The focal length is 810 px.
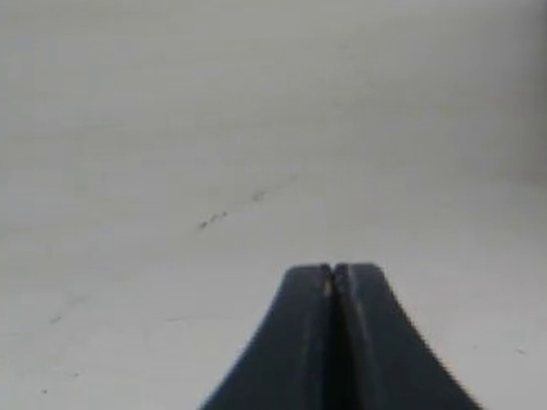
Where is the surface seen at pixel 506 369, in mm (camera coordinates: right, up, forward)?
(87, -61, 311)

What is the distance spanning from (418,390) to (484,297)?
0.264 metres

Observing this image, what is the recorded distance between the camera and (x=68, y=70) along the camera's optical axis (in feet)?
1.645

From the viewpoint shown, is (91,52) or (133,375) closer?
(133,375)

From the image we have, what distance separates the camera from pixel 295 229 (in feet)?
1.243

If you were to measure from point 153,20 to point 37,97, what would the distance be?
0.100 m

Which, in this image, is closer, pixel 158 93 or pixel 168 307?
pixel 168 307

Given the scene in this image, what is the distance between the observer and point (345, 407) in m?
0.101

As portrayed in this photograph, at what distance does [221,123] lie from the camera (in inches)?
17.55

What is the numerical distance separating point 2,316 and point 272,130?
0.161 meters

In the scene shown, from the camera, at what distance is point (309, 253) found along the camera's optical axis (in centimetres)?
36.6

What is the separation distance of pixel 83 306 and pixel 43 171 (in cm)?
10.0

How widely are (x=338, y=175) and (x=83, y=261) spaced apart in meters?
0.126

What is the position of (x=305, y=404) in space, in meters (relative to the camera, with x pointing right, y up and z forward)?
(0.003, -0.019, 0.083)

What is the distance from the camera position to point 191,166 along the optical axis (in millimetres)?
420

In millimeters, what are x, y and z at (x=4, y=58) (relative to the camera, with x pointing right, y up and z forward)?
(-169, 92, 519)

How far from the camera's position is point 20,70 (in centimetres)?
50.7

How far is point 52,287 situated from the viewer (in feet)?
1.206

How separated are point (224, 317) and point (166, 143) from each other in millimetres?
127

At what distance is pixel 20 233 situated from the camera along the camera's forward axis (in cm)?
39.6

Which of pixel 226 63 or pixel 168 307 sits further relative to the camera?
pixel 226 63
